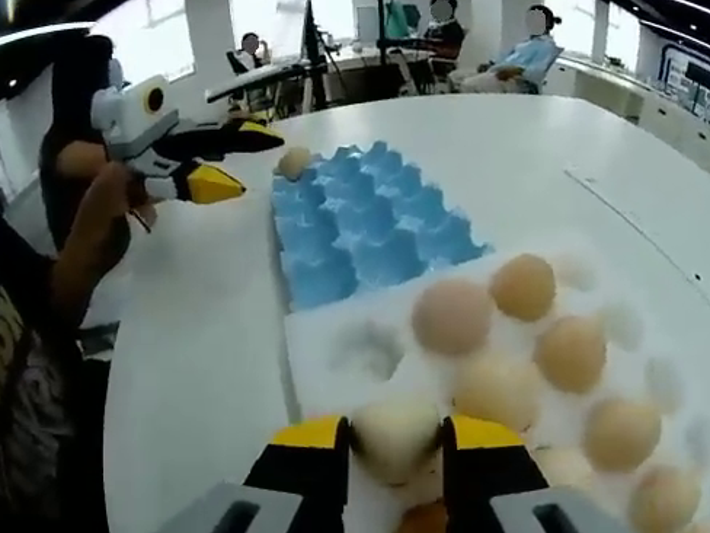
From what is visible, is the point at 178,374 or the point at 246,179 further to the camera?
the point at 246,179

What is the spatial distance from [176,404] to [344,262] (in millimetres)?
162

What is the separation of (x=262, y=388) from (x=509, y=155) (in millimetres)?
417

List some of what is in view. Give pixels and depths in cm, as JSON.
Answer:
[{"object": "pale cream egg", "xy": [393, 440], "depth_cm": 9.6}, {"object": "blue moulded egg tray", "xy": [361, 227], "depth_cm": 24.4}, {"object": "white round tabletop", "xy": [201, 337], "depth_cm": 21.9}, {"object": "white moulded tray", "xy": [336, 388], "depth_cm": 14.5}]

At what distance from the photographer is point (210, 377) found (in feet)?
0.627

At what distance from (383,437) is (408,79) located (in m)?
2.314

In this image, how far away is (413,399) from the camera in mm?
110

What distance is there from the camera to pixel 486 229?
0.265 meters

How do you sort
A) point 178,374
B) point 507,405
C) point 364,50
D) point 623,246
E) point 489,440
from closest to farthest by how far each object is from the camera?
point 489,440 → point 507,405 → point 178,374 → point 623,246 → point 364,50

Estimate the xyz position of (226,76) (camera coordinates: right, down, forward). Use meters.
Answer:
(-1.957, -2.715, 3.530)

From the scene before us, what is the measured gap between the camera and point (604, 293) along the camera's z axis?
0.154 meters

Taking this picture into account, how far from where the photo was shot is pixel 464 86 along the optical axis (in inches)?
66.01

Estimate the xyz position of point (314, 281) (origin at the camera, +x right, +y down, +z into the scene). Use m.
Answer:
(-0.028, 0.010, 0.210)

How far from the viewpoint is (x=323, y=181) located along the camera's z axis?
0.280m

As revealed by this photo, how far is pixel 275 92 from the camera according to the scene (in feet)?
6.689

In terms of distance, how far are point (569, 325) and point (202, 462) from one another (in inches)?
9.00

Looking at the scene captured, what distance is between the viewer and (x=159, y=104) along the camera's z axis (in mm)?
221

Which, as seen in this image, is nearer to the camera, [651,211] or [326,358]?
[326,358]
